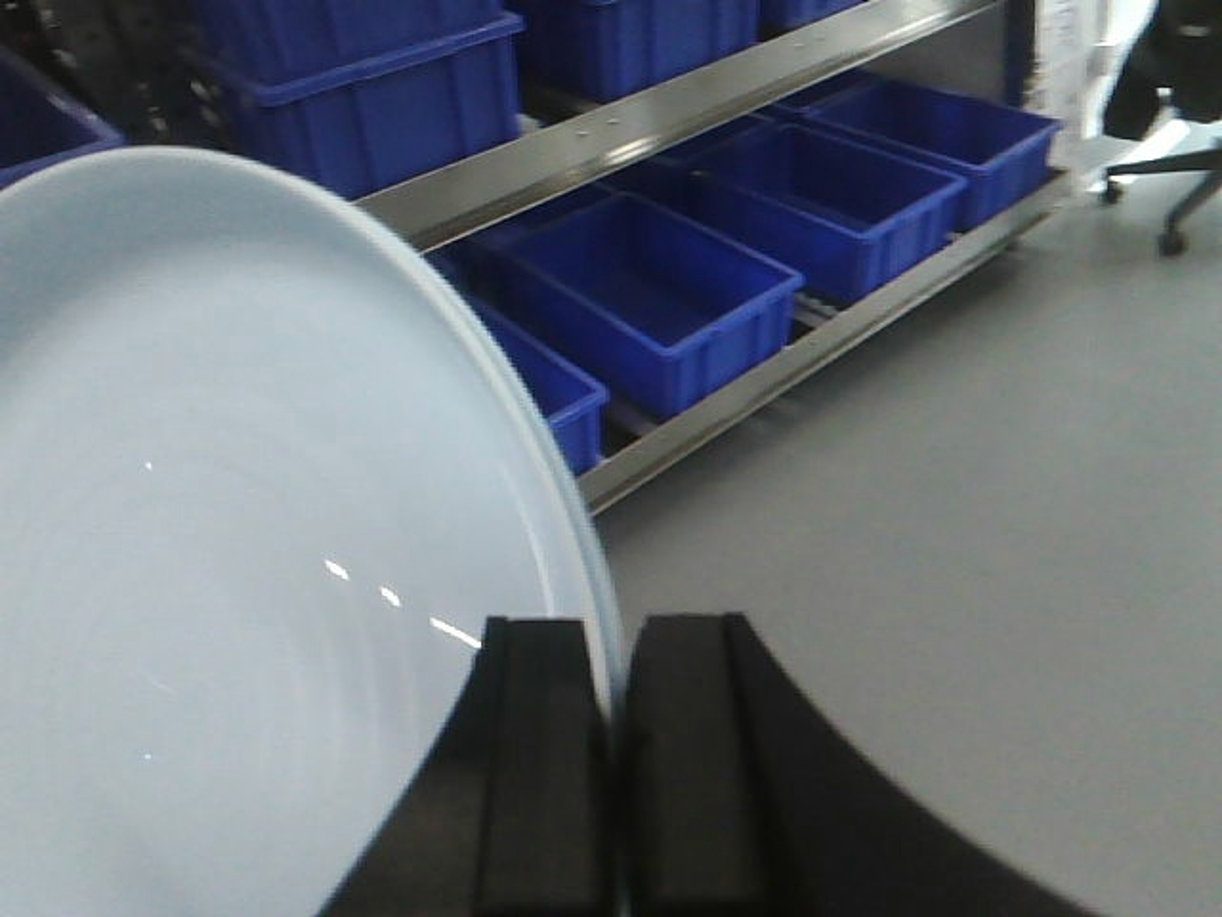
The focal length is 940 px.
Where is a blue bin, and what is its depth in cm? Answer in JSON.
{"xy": [863, 209], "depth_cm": 212.2}
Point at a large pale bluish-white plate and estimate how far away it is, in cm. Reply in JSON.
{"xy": [281, 476], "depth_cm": 19.4}
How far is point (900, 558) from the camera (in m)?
1.61
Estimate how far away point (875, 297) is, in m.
1.88
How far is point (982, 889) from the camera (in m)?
0.07
